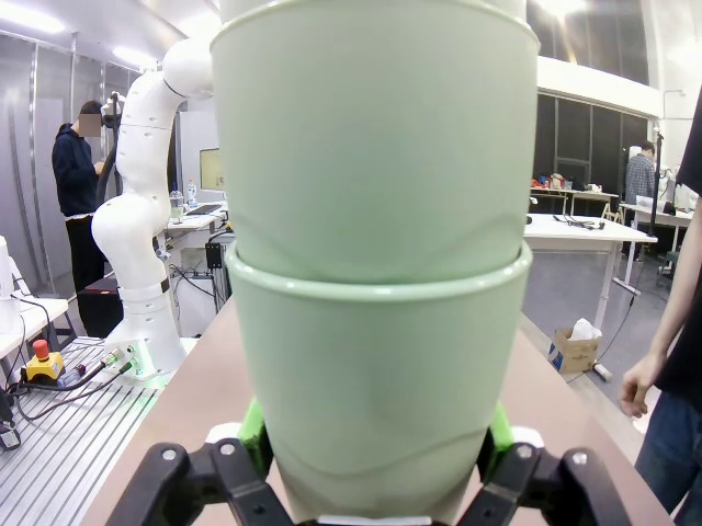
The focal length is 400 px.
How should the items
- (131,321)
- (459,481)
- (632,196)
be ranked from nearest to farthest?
(459,481)
(131,321)
(632,196)

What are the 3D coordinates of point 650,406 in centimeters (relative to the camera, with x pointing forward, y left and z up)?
(169.7, -171.2, -71.1)

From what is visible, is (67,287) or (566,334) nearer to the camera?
(566,334)

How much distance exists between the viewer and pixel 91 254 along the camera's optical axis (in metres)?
2.293

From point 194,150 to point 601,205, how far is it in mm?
5693

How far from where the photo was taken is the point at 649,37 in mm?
3790

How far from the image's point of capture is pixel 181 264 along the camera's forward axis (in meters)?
2.517

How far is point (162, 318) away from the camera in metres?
0.793

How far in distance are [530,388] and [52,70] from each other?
4.478 meters

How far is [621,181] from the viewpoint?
4.901m

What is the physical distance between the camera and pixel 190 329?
2598 millimetres

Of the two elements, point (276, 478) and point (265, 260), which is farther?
point (276, 478)

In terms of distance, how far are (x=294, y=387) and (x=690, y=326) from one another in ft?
2.212

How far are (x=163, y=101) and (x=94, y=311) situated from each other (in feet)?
6.160

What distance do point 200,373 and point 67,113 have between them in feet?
13.555

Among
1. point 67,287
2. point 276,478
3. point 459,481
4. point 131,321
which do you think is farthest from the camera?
point 67,287

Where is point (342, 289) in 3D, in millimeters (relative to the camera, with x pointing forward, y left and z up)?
(76, 2, -2)

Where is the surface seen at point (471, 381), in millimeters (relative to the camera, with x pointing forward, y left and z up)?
(82, -27, -22)

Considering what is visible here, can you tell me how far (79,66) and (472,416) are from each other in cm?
486.9

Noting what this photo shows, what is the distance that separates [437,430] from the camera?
84 millimetres

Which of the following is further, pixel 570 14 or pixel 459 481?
pixel 570 14

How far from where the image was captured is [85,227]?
2193 mm

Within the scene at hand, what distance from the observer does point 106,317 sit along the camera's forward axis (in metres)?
2.025
